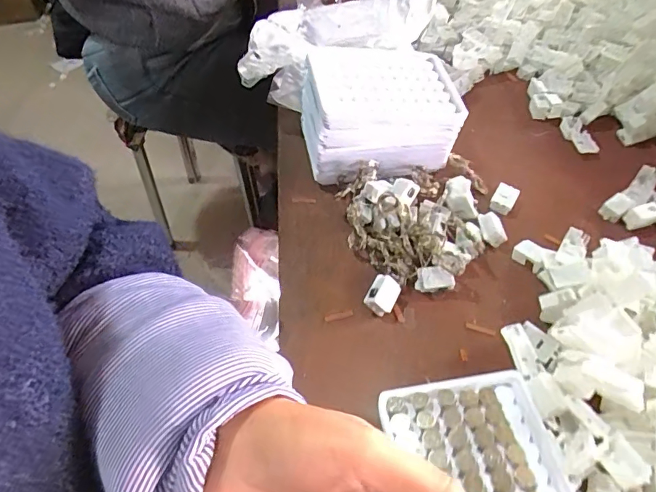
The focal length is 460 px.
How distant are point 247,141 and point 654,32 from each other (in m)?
0.65

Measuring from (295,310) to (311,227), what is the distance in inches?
3.42

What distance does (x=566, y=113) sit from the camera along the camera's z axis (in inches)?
20.55

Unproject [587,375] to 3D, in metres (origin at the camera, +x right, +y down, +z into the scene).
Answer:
(0.162, 0.081, 0.285)

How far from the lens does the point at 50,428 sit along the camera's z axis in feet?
0.68

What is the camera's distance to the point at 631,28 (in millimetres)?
549

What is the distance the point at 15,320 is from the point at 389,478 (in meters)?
0.17

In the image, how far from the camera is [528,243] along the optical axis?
392mm

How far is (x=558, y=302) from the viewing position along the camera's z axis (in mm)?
346

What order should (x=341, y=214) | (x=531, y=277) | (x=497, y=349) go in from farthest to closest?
(x=341, y=214) → (x=531, y=277) → (x=497, y=349)

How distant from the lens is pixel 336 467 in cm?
17.8

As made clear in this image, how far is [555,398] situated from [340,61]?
33.0 centimetres

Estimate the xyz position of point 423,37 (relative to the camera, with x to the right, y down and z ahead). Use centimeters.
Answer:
(12.9, -28.2, 62.0)

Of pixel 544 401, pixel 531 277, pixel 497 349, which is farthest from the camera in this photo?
pixel 531 277

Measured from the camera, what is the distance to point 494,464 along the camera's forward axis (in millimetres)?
263

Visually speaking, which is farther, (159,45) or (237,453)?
(159,45)

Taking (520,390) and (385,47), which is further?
(385,47)

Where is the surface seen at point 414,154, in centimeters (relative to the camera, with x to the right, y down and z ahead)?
(8.1, -8.6, 43.0)

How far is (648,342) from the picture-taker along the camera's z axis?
304 millimetres

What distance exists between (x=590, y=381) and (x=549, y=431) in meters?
0.04

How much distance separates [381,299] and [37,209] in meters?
0.23

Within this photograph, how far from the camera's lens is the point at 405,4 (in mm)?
485

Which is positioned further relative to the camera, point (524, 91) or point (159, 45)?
point (159, 45)
